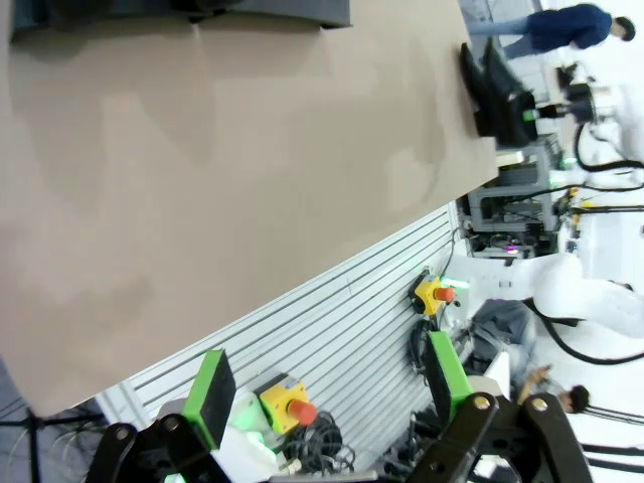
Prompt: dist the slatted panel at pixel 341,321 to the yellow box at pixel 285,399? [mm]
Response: 229 mm.

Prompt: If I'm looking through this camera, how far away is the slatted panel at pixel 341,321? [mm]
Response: 764 mm.

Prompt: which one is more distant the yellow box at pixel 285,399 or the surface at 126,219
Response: The yellow box at pixel 285,399.

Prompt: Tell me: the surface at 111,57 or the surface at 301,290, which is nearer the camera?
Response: The surface at 111,57.

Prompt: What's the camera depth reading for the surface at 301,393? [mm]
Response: 611 mm.

